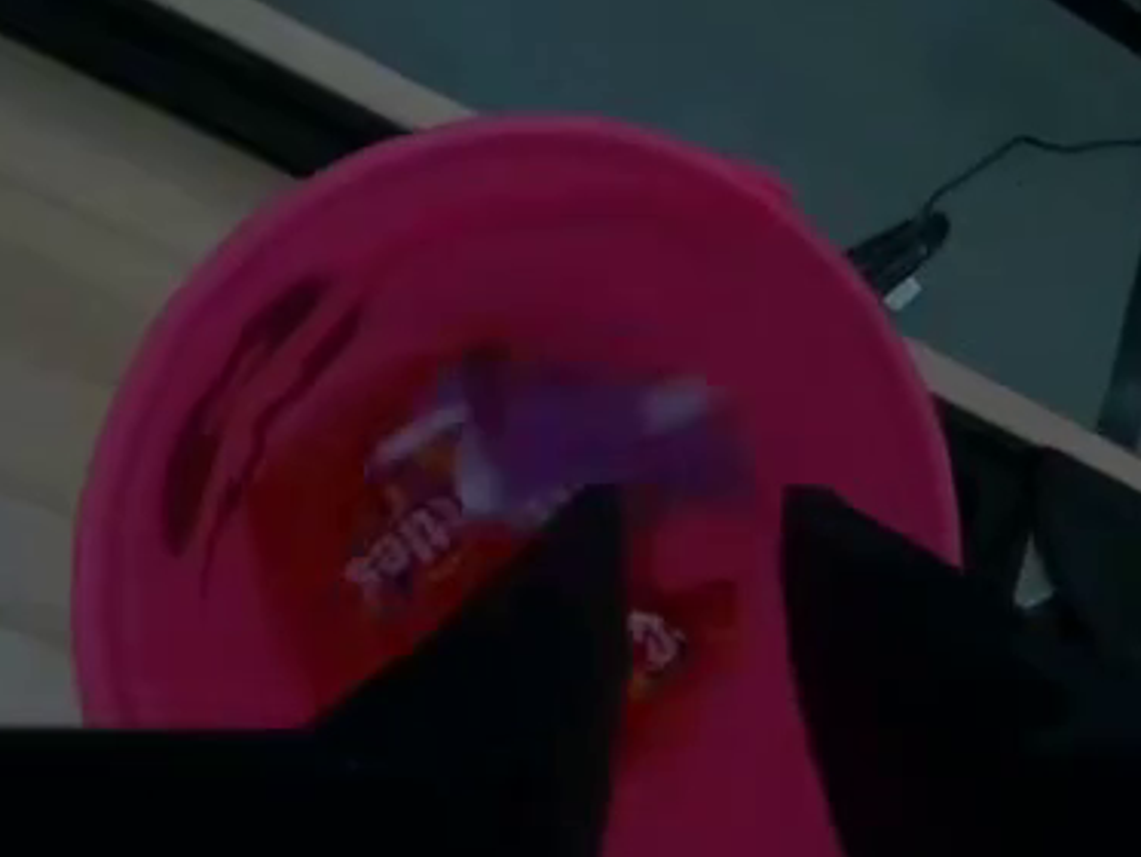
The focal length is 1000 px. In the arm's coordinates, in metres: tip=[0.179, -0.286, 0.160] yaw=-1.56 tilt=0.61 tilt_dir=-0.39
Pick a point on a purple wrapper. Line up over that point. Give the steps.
Purple wrapper: at (585, 439)
Where the gripper would land: (491, 539)
Offset right in the picture ≈ 0.015 m
Offset up in the picture ≈ 0.023 m
Picture right, in the arm's axes = (cos(yaw), sin(yaw)) = (cos(-1.56), sin(-1.56)) = (0.011, -1.000)
Picture up, in the arm's axes = (-sin(yaw), cos(yaw)) = (1.000, 0.011)
Move = offset right * picture right + offset up * picture up = 0.015 * (0.011, -1.000) + 0.023 * (1.000, 0.011) = (0.023, -0.015) m
New position = tip + move = (0.179, -0.286) + (0.023, -0.015) = (0.202, -0.301) m
Length of the move = sqrt(0.023^2 + (-0.015)^2) = 0.027 m
Already lined up (within 0.02 m)? 0.027 >= 0.02, so no
